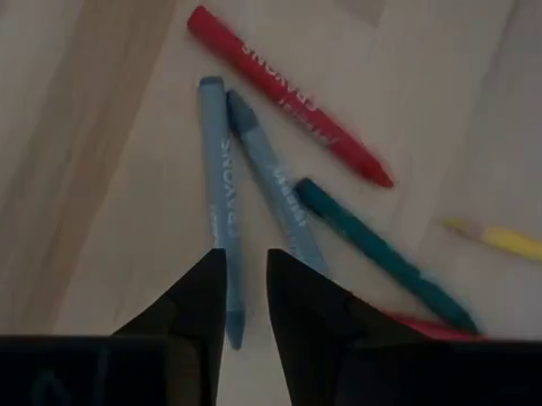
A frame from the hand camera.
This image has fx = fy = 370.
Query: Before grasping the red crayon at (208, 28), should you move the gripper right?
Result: no
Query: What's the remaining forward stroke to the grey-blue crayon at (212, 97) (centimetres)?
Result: 2.3 centimetres
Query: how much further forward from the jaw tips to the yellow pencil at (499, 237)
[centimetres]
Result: 2.5 centimetres
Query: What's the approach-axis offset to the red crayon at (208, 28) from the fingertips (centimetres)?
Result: 2.9 centimetres
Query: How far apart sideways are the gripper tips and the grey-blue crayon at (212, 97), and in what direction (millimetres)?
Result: 12 millimetres left
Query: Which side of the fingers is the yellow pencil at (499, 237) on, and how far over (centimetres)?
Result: 9.3 centimetres right
